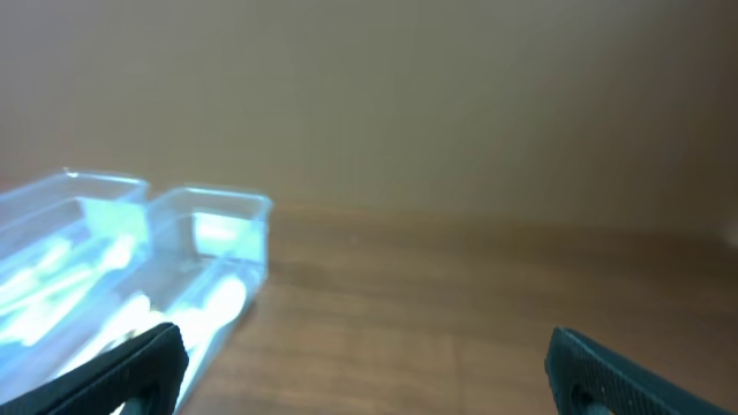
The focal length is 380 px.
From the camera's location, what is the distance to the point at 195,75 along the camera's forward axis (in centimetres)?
58.0

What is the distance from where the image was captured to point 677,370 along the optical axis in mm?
364

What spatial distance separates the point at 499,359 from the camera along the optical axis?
1.198ft

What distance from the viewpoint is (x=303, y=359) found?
352 millimetres

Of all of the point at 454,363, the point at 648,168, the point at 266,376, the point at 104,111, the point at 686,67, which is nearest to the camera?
the point at 266,376

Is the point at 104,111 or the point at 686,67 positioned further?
the point at 104,111

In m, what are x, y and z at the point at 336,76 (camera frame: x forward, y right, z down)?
(0.560, -0.044, -0.195)

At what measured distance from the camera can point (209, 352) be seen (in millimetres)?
345

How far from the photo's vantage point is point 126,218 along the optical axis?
466mm

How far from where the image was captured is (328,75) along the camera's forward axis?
56.0cm

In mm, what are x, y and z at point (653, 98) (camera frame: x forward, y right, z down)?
(533, 414, -155)

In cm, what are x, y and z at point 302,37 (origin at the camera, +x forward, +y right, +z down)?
(54.0, -9.1, -24.5)

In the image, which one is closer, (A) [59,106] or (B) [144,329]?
(B) [144,329]

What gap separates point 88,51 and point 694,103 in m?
0.911

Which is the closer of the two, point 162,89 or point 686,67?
point 686,67

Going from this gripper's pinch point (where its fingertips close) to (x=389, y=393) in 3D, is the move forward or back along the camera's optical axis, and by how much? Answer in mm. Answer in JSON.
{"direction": "forward", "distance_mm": 229}

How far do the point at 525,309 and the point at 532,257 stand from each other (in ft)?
0.409

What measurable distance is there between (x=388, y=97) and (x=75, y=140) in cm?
55.0

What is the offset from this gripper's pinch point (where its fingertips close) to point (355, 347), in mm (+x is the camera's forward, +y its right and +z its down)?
(274, -9, 104)

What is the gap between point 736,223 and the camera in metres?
0.602

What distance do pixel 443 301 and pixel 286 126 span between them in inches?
14.29

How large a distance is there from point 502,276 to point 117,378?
48.2cm

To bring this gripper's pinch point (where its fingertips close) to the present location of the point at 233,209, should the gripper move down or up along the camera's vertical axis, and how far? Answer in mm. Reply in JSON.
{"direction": "up", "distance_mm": 32}

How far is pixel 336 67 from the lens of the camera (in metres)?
0.554

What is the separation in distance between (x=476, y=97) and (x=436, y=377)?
397 mm

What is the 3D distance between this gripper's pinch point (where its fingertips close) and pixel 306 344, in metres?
0.298

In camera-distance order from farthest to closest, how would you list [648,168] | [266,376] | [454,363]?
[648,168] > [454,363] > [266,376]
